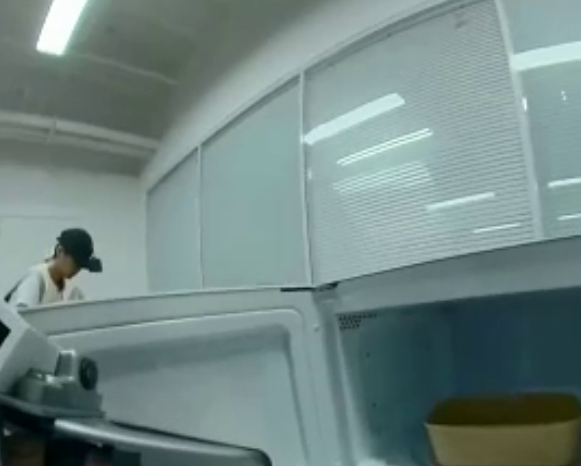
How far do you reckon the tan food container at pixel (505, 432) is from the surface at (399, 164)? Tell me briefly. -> approx 132.1 cm
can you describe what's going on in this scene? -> the camera looks up past an open white door into what seems to be a fridge or freezer with a tan container inside. someone in a dark cap is looking down in the background on the left, and part of the gripper shows at the lower left. a row of glass panels, some with blinds, runs along the wall above.
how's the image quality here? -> it's a bit soft and grainy, with a cool greenish tint.
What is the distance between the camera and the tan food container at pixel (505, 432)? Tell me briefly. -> Close to 20.6 cm.
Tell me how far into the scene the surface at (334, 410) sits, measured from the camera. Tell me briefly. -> Looks like 31.9 cm.
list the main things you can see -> open fridge or freezer, tan container, person, paneled windows, ceiling light, gripper
